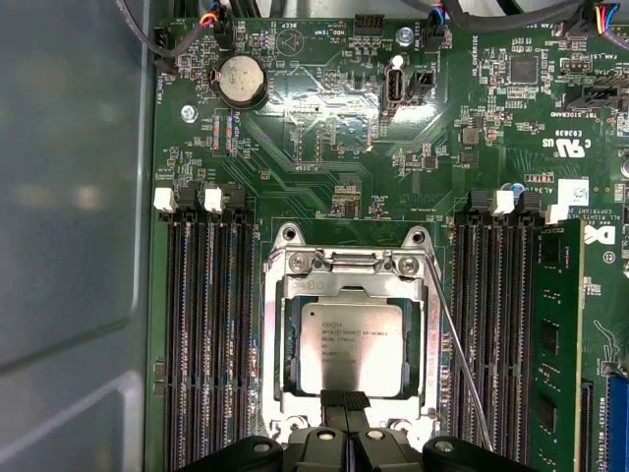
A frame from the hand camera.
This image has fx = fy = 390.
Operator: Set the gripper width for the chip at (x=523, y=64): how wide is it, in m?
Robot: ~0.011 meters.
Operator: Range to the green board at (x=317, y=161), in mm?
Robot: ~171 millimeters.
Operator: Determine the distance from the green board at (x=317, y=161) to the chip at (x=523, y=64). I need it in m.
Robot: ~0.099 meters.
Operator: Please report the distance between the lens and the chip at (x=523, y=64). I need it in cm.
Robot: ~16.7 centimeters.
